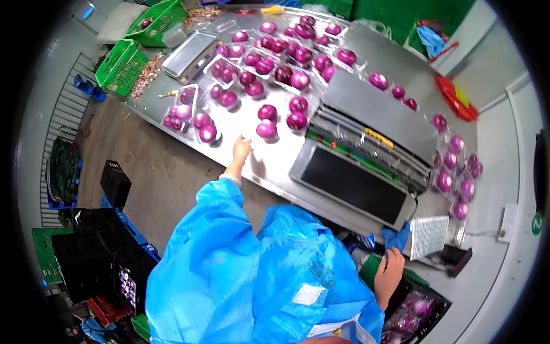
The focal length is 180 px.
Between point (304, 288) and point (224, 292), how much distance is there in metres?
0.097

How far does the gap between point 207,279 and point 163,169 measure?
1.817 m

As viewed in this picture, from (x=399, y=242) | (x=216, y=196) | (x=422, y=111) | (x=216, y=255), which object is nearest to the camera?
(x=216, y=255)

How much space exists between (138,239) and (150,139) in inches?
45.35

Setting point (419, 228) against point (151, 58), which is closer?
point (419, 228)

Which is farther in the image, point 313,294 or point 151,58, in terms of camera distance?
point 151,58

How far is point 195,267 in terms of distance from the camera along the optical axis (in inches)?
6.59

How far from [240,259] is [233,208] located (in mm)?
242

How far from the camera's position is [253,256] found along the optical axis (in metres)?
0.208

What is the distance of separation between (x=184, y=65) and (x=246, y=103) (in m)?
0.421

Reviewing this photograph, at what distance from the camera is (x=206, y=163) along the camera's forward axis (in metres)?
1.536

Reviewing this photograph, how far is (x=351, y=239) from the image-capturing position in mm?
1108

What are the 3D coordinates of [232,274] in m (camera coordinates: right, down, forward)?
(-0.053, 0.115, 0.173)

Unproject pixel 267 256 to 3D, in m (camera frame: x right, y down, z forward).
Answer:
(-0.015, 0.114, 0.223)

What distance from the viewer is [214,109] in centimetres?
77.9

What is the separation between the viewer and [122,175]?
1.571 m

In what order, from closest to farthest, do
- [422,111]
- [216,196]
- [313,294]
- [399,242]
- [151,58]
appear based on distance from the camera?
[313,294], [216,196], [399,242], [422,111], [151,58]

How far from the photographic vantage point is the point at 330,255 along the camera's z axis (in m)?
0.281

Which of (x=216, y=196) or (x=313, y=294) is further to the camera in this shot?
(x=216, y=196)

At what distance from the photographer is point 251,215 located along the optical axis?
59.28 inches

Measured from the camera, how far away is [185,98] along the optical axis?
0.658 metres

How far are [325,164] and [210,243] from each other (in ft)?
1.665

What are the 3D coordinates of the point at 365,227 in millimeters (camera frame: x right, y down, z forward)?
(336, 209, 600)
